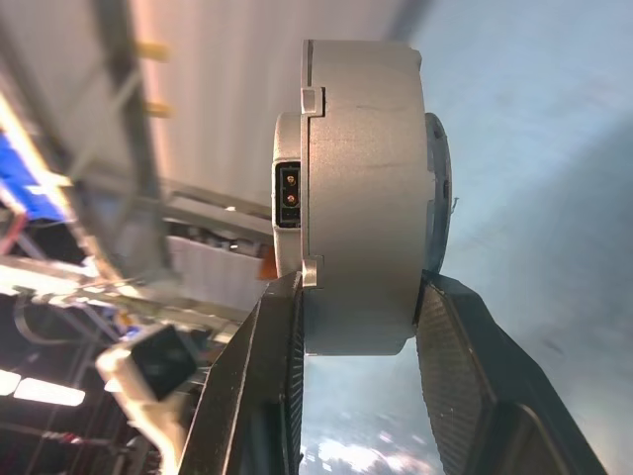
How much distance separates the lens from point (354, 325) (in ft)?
0.305

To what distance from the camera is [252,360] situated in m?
0.067

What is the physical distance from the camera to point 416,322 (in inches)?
3.61

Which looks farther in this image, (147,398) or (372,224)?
(147,398)

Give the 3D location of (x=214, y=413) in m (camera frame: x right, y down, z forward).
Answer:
(-0.016, 0.027, 0.061)

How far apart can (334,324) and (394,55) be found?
6.7cm

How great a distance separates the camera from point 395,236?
3.28 inches

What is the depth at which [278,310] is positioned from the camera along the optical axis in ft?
0.251

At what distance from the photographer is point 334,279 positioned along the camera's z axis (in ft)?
0.282

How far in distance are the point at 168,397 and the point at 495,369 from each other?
216 mm

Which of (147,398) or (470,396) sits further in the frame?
(147,398)

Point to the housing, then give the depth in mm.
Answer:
(361, 199), 83 mm

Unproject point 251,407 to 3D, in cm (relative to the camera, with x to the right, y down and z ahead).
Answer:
(-1.0, 2.6, 6.0)

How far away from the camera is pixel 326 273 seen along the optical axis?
3.37 inches

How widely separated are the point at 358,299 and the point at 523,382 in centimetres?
3.7

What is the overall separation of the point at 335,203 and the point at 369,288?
0.80 inches

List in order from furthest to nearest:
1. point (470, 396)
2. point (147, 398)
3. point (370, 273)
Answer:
point (147, 398), point (370, 273), point (470, 396)

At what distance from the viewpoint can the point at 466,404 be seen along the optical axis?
0.065m
